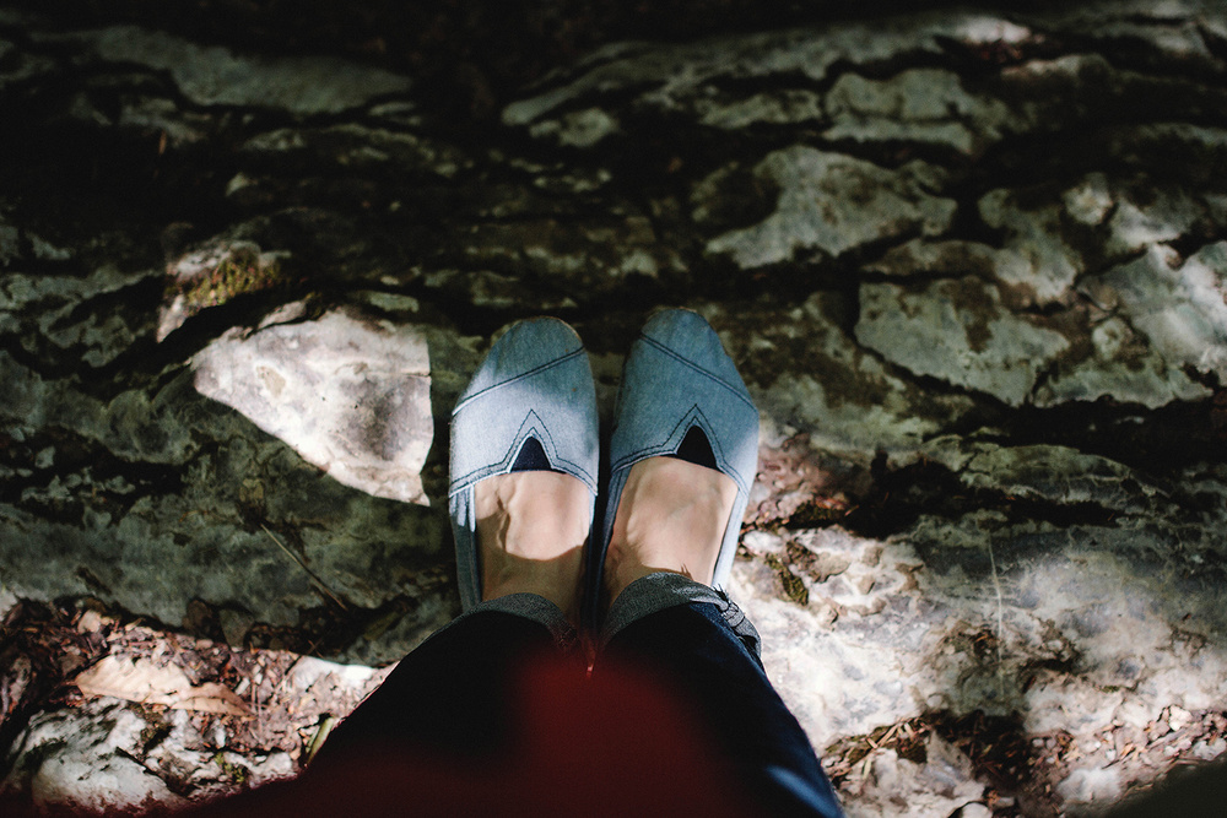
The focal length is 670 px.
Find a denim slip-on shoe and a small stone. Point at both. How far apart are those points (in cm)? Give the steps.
Denim slip-on shoe: pixel (675, 407), depth ≈ 42.5 cm
Small stone: pixel (334, 395), depth ≈ 41.8 cm
Offset in the image plane ≈ 21.4 cm
Depth offset = 42.5 - 41.8 = 0.7 cm
Total distance = √(offset in the image plane² + depth offset²) = √(21.4² + 0.7²) = 21.4 cm
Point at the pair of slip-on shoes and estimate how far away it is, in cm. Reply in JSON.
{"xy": [566, 429], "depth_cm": 42.3}
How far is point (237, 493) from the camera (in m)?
0.411
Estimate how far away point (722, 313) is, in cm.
45.0
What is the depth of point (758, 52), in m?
0.517
